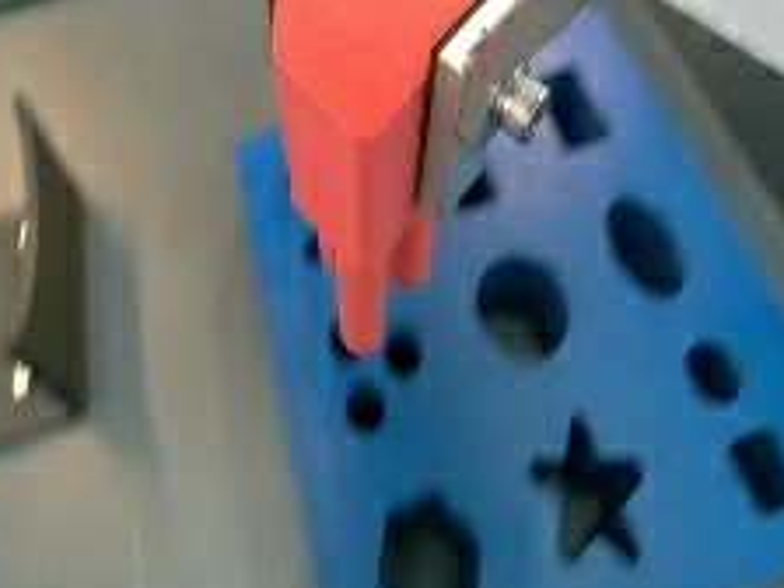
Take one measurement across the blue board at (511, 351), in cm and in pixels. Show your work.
Actual size ≈ 22.9 cm
Endpoints: (282, 395), (777, 301)
Size in the image = √((777 − 282)² + (395 − 301)²) = 504 px
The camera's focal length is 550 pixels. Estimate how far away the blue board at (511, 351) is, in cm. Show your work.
Depth = focal length × actual size / size in the image = 550 × 22.9 / 504 = 25.0 cm
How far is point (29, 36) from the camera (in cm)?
44.1
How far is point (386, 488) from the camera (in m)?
0.230
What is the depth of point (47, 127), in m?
0.399
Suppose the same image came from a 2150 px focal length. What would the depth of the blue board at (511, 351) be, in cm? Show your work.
Depth = focal length × actual size / size in the image = 2150 × 22.9 / 504 = 97.7 cm
